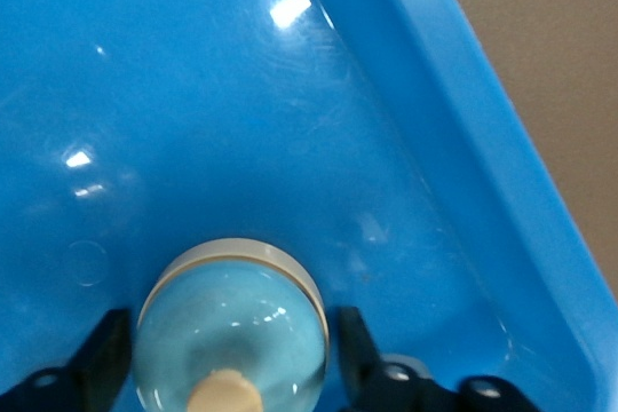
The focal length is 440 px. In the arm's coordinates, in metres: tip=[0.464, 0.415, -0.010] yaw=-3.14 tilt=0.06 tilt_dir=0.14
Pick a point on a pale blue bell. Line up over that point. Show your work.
Pale blue bell: pixel (230, 343)
Where the gripper would land: (233, 323)
Error right in the picture ~ 0.004 m
Error up in the picture ~ 0.014 m (measured parallel to the ground, though from here the point appears below the landing spot)
Picture right, in the arm's axes = (cos(yaw), sin(yaw)) = (cos(-3.14), sin(-3.14)) = (-1.000, -0.002)
Picture up, in the arm's axes = (-sin(yaw), cos(yaw)) = (0.002, -1.000)
Move = error right * picture right + error up * picture up = 0.004 * (-1.000, -0.002) + 0.014 * (0.002, -1.000) = (-0.004, -0.014) m
Goal = tip + move = (0.464, 0.415) + (-0.004, -0.014) = (0.460, 0.401) m
Length of the move = sqrt((-0.004)**2 + (-0.014)**2) = 0.015 m
Lined up before moving (within 0.02 m)? 0.015 < 0.02, so yes
